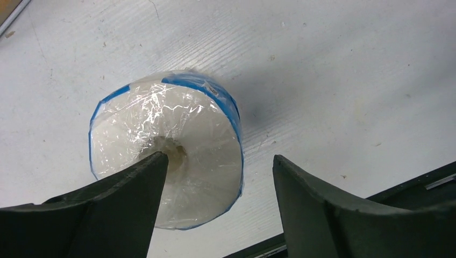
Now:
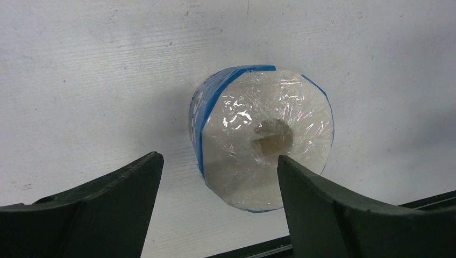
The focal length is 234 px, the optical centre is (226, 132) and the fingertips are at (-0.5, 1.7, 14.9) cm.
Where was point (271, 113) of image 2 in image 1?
[146, 134]
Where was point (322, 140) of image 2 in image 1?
[223, 140]
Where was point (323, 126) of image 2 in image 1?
[216, 125]
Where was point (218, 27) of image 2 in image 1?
[136, 43]
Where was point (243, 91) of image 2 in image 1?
[109, 122]
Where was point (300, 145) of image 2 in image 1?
[198, 153]
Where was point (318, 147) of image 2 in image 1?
[221, 148]
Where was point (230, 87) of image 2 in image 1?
[97, 123]
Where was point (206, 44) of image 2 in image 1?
[133, 65]
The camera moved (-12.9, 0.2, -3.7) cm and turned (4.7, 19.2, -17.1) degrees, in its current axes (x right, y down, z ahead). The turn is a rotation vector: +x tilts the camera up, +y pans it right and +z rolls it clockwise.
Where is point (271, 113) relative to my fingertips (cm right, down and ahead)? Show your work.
Match in image 1: (146, 134)
Lens distortion: small
Without the rotation = (146, 134) rotated by (-4.7, -19.2, 17.1) degrees = (45, 114)
Disparity in x = 45 - 271 = -226 px
Pixels from centre = 45 - 226 = -181 px
Depth = (focal length × move right - pixels from centre × move ahead) / disparity = (234 × (-12.9) - (-181) × (-3.7)) / (-226) = (-3018.6 - 669.7) / (-226) = -3688.3 / (-226) = 16.3 cm
Right of the camera = (x - centre x) × depth / focal length = (271 - 226) × 16.3 / 234 = 3.1 cm
Down from the camera = (y - centre y) × depth / focal length = (113 - 132) × 16.3 / 234 = -1.3 cm
From the fingertips = (right, down, depth) - fingertips = (3.1, -1.3, 16.3) - (-0.5, 1.7, 14.9) = (3.6, -3.0, 1.4) cm
Between the fingers? no
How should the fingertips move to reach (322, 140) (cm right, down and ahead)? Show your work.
Match in image 1: (223, 140)
Lens distortion: small
Without the rotation = (223, 140) rotated by (-4.7, -19.2, 17.1) degrees = (137, 147)
Disparity in x = 137 - 322 = -185 px
Pixels from centre = 137 - 226 = -89 px
Depth = (focal length × move right - pixels from centre × move ahead) / disparity = (234 × (-12.9) - (-89) × (-3.7)) / (-185) = (-3018.6 - 329.3) / (-185) = -3347.9 / (-185) = 18.1 cm
Right of the camera = (x - centre x) × depth / focal length = (322 - 226) × 18.1 / 234 = 7.4 cm
Down from the camera = (y - centre y) × depth / focal length = (140 - 132) × 18.1 / 234 = 0.6 cm
From the fingertips = (right, down, depth) - fingertips = (7.4, 0.6, 18.1) - (-0.5, 1.7, 14.9) = (7.9, -1.1, 3.2) cm
Between the fingers? no
